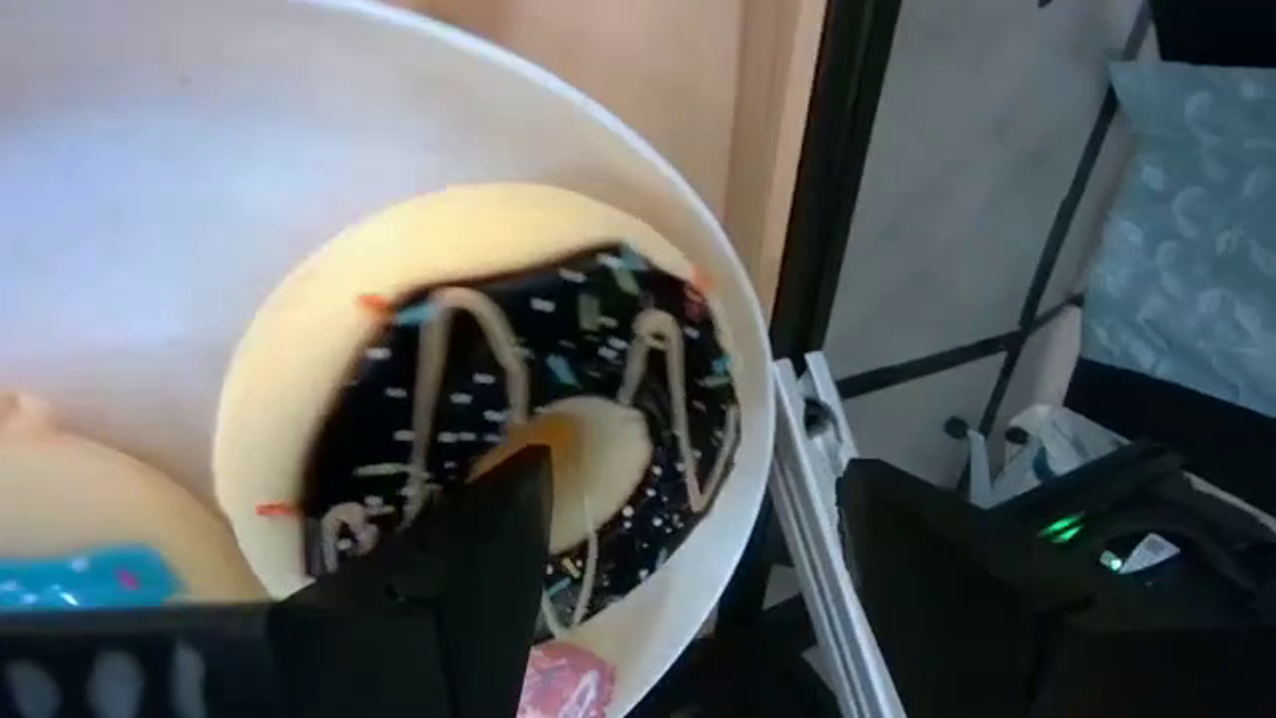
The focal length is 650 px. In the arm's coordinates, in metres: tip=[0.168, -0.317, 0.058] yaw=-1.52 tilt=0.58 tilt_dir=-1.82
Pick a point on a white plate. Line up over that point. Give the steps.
White plate: pixel (180, 138)
Spot straight below the gripper: (675, 453)
Gap right in the image ≈ -0.058 m
Gap up in the image ≈ 0.056 m
Image right, in the arm's axes = (cos(yaw), sin(yaw)) = (cos(-1.52), sin(-1.52)) = (0.051, -0.999)
Image up, in the arm's axes = (-sin(yaw), cos(yaw)) = (0.999, 0.051)
Move = gap right · image right + gap up · image up = -0.058 · (0.051, -0.999) + 0.056 · (0.999, 0.051) = (0.053, 0.061) m
New position = tip + move = (0.168, -0.317) + (0.053, 0.061) = (0.221, -0.256) m
Distance to move = √(0.053² + 0.061²) = 0.081 m
Lined up already (within 0.02 m)? 0.081 ≥ 0.02, so no
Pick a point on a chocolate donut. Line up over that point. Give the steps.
Chocolate donut: pixel (519, 427)
Spot straight below the gripper: (675, 453)
Gap right in the image ≈ -0.027 m
Gap up in the image ≈ 0.015 m
Image right, in the arm's axes = (cos(yaw), sin(yaw)) = (cos(-1.52), sin(-1.52)) = (0.051, -0.999)
Image up, in the arm's axes = (-sin(yaw), cos(yaw)) = (0.999, 0.051)
Move = gap right · image right + gap up · image up = -0.027 · (0.051, -0.999) + 0.015 · (0.999, 0.051) = (0.014, 0.028) m
New position = tip + move = (0.168, -0.317) + (0.014, 0.028) = (0.182, -0.289) m
Distance to move = √(0.014² + 0.028²) = 0.031 m
Lined up already (within 0.02 m)? 0.031 ≥ 0.02, so no
